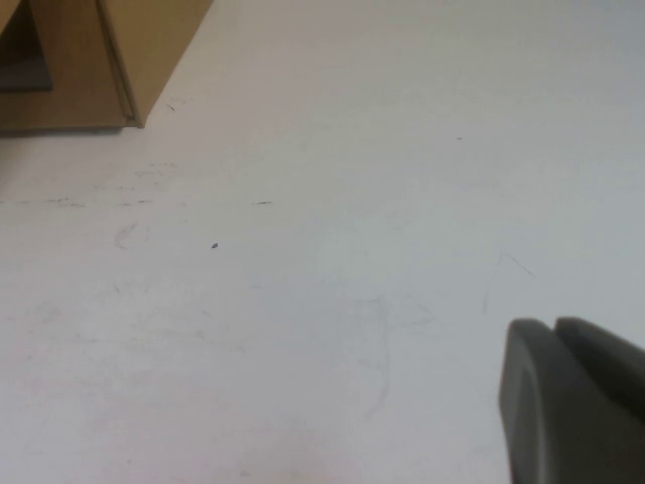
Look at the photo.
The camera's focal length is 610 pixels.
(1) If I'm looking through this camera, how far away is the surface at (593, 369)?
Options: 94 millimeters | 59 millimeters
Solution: 94 millimeters
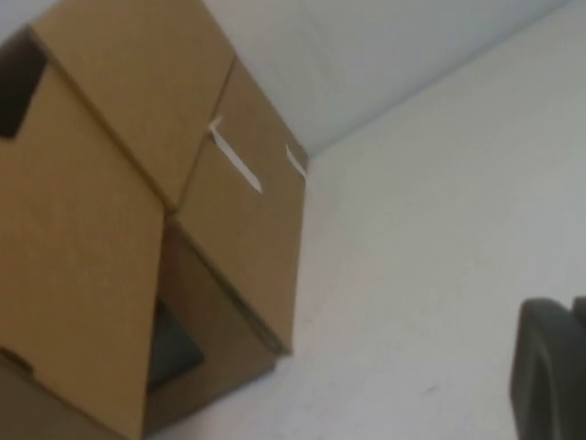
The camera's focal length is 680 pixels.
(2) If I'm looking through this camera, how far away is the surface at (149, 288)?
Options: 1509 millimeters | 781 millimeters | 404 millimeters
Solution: 404 millimeters
